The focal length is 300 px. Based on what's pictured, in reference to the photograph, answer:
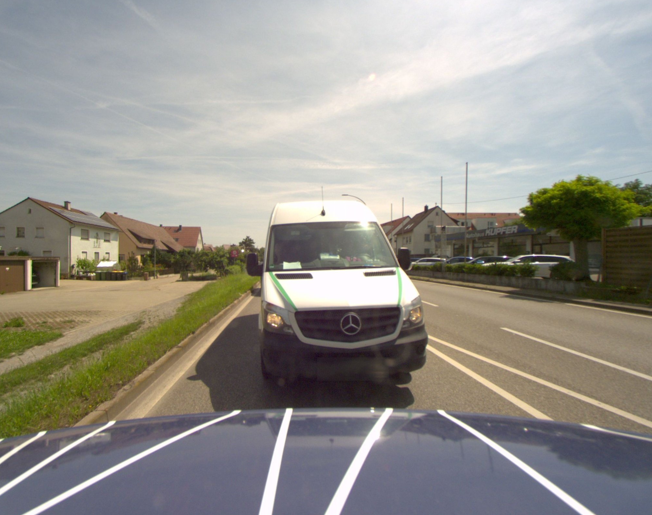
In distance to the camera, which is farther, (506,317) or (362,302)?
(506,317)

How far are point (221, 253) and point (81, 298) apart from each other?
1599cm

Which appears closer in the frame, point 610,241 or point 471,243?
point 610,241

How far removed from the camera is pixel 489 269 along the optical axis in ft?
53.4

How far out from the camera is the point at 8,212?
29119 mm

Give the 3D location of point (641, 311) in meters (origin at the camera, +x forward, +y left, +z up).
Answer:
(8.78, -8.04, -1.42)

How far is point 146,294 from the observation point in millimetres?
17955

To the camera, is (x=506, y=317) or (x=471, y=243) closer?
(x=506, y=317)

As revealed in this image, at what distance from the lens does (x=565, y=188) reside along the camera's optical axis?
458 inches

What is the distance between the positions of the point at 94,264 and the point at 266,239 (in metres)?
39.8

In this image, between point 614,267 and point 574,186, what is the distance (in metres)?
3.30

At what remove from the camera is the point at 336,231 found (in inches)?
175

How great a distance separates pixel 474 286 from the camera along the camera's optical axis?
1615 cm

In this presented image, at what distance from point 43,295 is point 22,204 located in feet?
71.0

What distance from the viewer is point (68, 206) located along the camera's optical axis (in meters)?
34.4

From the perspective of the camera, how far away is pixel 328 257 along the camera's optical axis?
5304 mm

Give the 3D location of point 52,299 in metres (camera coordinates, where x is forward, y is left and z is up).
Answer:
(15.34, 16.09, -2.48)

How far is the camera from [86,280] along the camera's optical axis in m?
30.2

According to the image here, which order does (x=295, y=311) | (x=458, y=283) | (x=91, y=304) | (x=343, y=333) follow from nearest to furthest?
(x=343, y=333) < (x=295, y=311) < (x=91, y=304) < (x=458, y=283)

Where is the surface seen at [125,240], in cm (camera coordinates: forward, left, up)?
(4602, 3416, 285)

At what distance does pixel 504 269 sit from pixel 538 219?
11.4ft

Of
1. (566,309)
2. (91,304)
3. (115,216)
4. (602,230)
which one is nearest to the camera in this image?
(566,309)

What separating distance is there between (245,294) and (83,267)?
104 ft
